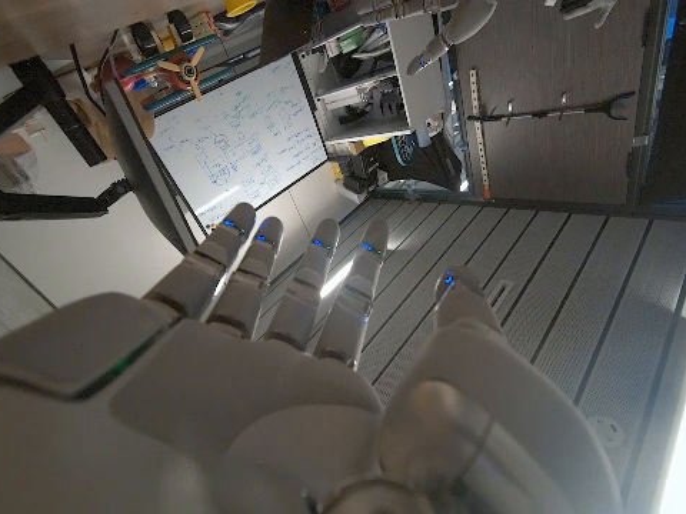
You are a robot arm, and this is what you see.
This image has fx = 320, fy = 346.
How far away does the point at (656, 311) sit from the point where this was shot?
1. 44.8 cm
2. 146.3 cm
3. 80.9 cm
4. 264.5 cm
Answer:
2
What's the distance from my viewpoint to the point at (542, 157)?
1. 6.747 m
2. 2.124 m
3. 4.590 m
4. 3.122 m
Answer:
2
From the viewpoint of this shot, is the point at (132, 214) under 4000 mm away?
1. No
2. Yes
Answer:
2
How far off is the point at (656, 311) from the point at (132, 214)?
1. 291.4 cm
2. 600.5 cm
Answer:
1
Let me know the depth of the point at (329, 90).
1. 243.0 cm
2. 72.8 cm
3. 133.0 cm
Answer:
1
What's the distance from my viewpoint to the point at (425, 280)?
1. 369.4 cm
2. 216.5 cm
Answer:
2
